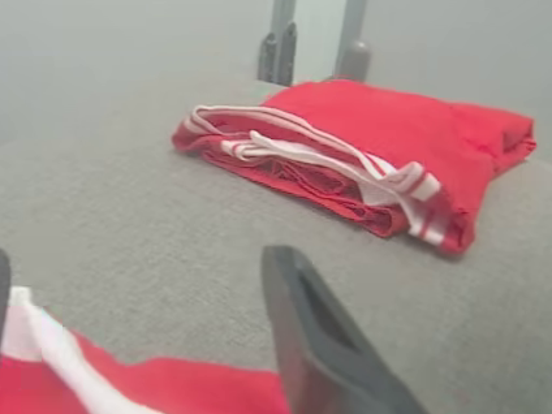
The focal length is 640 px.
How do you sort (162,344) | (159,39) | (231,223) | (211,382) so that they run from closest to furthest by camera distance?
(211,382), (162,344), (231,223), (159,39)

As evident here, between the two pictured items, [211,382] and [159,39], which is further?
[159,39]

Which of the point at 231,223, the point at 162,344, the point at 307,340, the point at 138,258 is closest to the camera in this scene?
the point at 307,340

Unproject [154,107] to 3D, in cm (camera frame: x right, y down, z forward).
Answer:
(-9.6, -7.9, 50.9)

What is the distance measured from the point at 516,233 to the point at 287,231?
13.9 centimetres

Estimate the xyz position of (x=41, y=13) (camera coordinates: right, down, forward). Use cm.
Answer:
(-28.6, -23.8, 75.3)

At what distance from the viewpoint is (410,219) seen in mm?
387

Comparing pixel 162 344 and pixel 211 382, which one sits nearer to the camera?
pixel 211 382

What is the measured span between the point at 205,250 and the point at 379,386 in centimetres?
27.1

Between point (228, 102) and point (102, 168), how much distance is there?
0.153 meters

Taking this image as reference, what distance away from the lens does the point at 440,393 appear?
29.7 centimetres

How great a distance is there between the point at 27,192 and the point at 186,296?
0.135 m

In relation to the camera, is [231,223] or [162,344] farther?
[231,223]

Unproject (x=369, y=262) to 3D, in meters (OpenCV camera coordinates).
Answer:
(0.049, 0.030, 0.369)

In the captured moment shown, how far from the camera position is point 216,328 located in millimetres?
295

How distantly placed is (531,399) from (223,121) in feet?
0.770

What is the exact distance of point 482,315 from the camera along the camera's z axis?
350 mm

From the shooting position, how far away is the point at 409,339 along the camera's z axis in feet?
1.061

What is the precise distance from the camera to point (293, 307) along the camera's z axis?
94 millimetres

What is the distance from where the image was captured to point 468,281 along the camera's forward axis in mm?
371

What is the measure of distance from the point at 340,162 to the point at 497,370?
13.9cm

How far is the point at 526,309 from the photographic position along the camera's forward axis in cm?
36.0

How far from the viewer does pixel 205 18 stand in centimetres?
102.3
